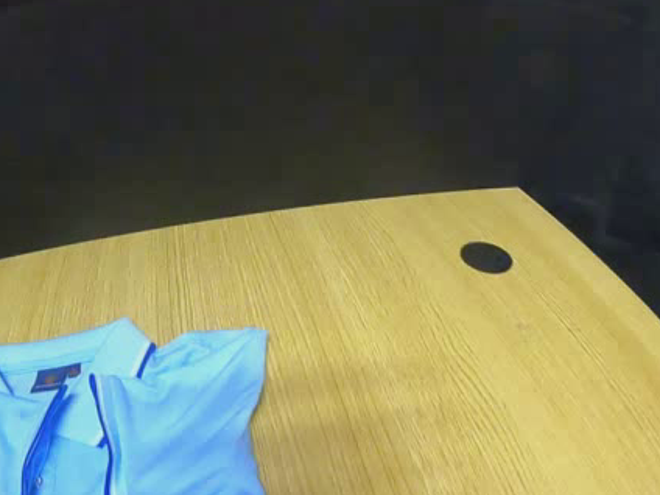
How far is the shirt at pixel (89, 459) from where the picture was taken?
25.3 cm
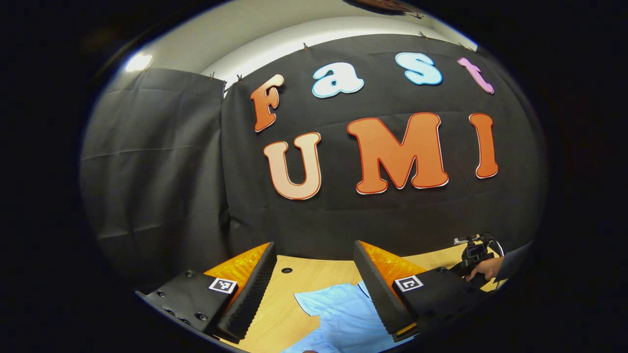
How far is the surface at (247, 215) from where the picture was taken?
86.8 cm
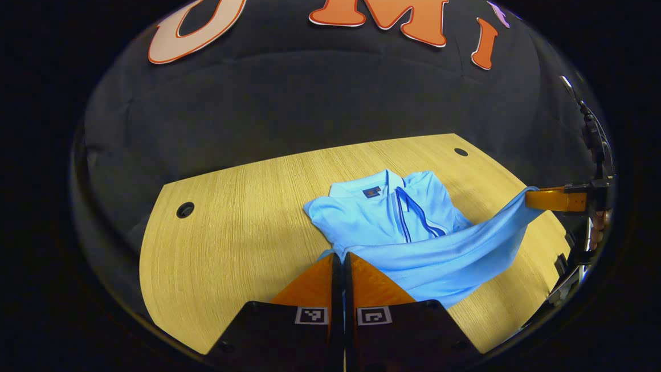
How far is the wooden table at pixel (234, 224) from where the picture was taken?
31.3 cm
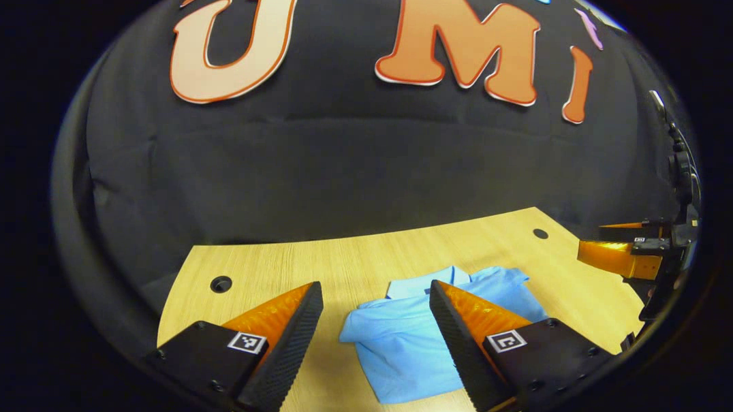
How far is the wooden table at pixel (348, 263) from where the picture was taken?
45.3 cm
